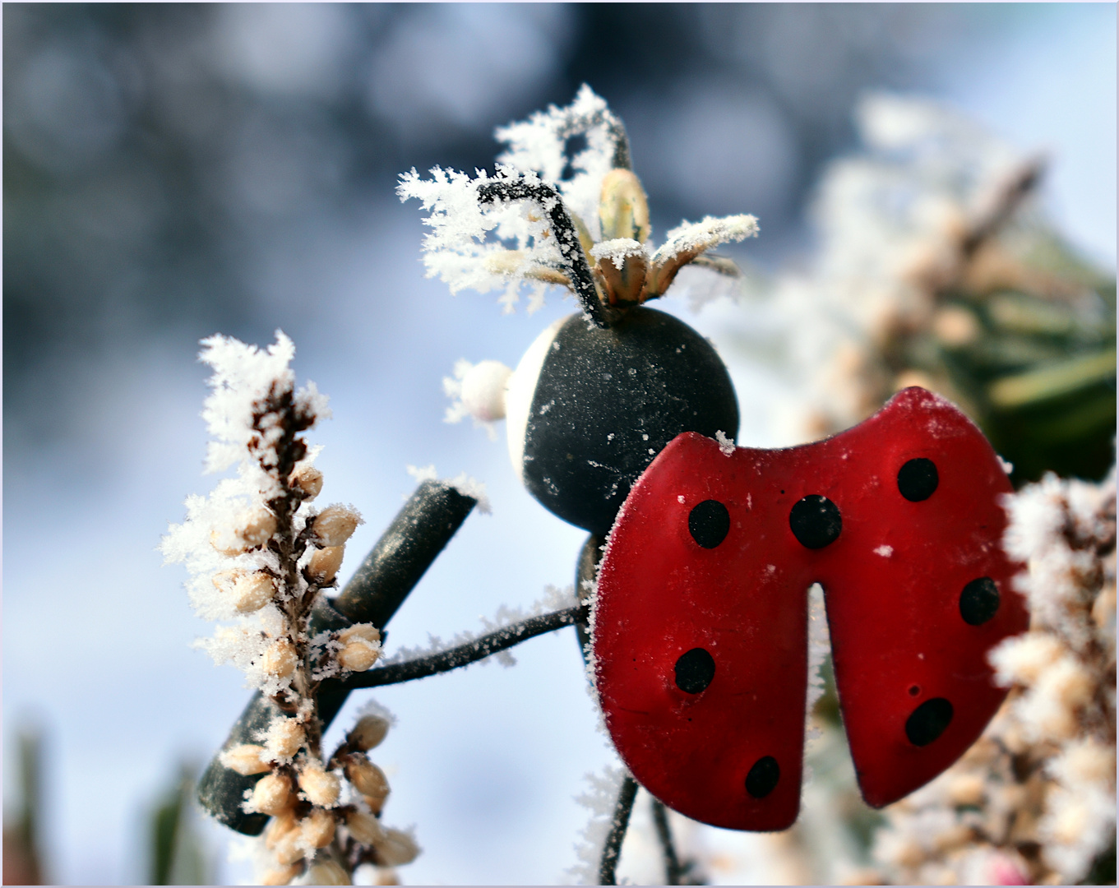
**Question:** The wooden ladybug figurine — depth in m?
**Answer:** 0.066m

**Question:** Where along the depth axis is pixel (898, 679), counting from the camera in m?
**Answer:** 0.069m

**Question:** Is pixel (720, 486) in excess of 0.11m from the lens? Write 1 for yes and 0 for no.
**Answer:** 0

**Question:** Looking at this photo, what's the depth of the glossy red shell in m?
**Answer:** 0.067m

